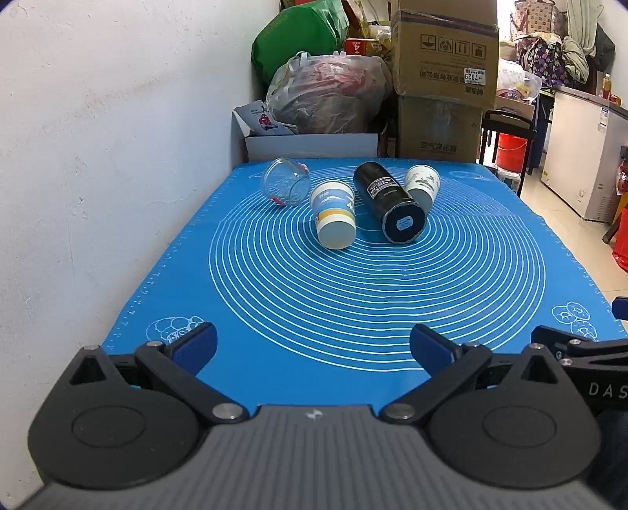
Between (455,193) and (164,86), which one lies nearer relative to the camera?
(164,86)

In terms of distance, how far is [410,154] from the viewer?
782 mm

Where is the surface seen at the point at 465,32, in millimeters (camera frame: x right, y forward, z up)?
(354, 473, 528)

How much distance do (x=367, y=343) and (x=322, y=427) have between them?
229 millimetres

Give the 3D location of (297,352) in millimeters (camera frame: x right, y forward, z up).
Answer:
(-18, 269, -94)

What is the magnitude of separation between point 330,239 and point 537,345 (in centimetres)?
32.1

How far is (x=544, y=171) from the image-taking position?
69.66 inches

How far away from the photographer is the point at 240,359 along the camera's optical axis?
0.865 ft

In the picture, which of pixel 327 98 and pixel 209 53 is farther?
pixel 327 98

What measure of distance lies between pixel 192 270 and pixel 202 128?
35.0cm

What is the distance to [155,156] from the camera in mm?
415

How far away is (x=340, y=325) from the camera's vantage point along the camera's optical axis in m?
0.295

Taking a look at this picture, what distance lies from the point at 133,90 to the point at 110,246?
238mm

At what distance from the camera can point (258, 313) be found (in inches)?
12.36

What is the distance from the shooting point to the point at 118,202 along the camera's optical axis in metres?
0.337

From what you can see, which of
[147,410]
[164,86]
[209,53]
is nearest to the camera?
[147,410]

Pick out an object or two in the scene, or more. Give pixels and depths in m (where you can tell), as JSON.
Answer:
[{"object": "black tumbler", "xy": [390, 203], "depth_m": 0.384}, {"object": "clear glass cup", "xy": [285, 186]}, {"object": "white paper cup", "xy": [422, 184], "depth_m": 0.451}, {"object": "blue-and-white paper cup", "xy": [333, 215], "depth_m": 0.381}, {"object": "blue mat", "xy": [353, 306], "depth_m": 0.315}, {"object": "white wall", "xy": [98, 157], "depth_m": 0.286}]

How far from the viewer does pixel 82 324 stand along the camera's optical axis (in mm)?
265
